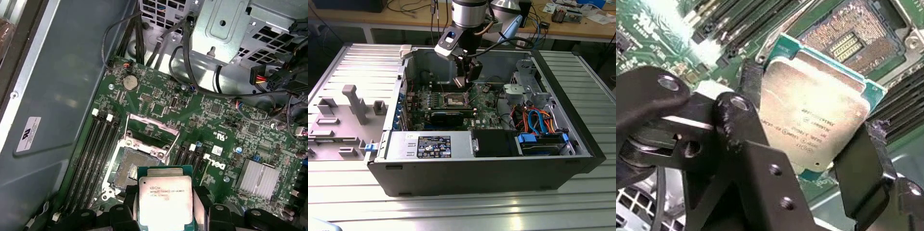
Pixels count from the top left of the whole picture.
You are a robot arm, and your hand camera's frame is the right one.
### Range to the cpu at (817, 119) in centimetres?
About 15 centimeters.

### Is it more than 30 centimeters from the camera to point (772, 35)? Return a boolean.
false

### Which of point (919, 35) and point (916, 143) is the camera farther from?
Point (916, 143) sits farther back.

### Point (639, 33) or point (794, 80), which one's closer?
Point (794, 80), it seems.

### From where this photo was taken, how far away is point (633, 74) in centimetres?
Roughly 10 centimeters from the viewpoint.

